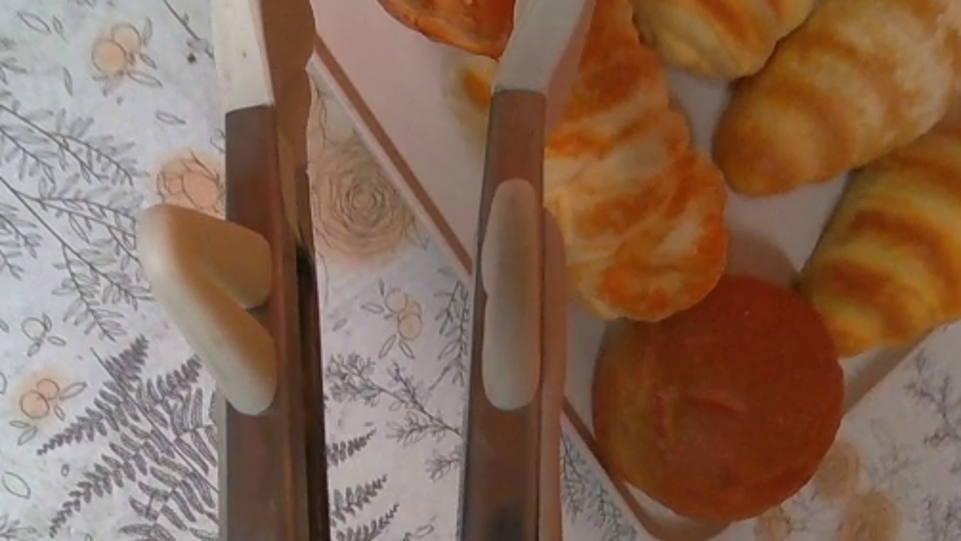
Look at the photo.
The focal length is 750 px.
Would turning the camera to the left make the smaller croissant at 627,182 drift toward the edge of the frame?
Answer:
yes
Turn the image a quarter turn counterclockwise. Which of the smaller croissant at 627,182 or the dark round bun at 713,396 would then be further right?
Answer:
the dark round bun
